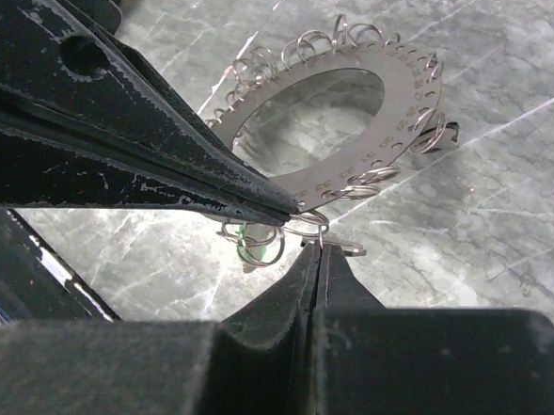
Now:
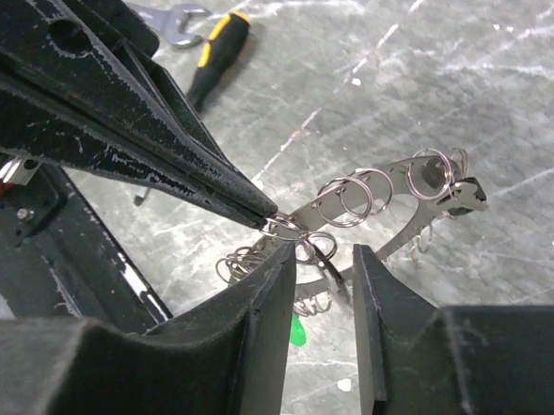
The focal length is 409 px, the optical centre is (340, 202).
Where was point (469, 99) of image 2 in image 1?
[450, 7]
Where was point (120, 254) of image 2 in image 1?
[33, 237]
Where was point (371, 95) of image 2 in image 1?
[321, 10]
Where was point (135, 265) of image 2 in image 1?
[54, 249]
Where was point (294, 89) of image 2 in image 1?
[221, 8]
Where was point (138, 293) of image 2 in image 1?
[63, 282]
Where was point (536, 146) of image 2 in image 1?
[537, 68]
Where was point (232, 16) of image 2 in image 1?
out of view
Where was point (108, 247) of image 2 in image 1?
[16, 230]
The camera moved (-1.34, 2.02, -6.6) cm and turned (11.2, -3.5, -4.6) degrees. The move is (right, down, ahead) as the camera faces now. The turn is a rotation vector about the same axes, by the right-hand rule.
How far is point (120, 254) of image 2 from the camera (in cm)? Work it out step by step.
Match in image 1: (33, 237)
Lens distortion: small
Without the rotation = (33, 237) rotated by (-11.2, 3.5, 4.6) degrees = (57, 293)
Parallax in x = 57 − 120 = -63 px
Pixels from centre = 57 − 340 = -283 px
Depth = (focal length × move right − pixels from centre × move ahead) ÷ parallax = (409 × (-1.34) − (-283) × (-6.6)) ÷ (-63) = (-548.06 − 1867.8) ÷ (-63) = -2415.86 ÷ (-63) = 38.3 cm
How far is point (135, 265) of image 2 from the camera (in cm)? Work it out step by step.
Match in image 1: (54, 249)
Lens distortion: small
Without the rotation = (54, 249) rotated by (-11.2, 3.5, 4.6) degrees = (74, 307)
Parallax in x = 74 − 135 = -61 px
Pixels from centre = 74 − 340 = -266 px
Depth = (focal length × move right − pixels from centre × move ahead) ÷ parallax = (409 × (-1.34) − (-266) × (-6.6)) ÷ (-61) = (-548.06 − 1755.6) ÷ (-61) = -2303.66 ÷ (-61) = 37.8 cm
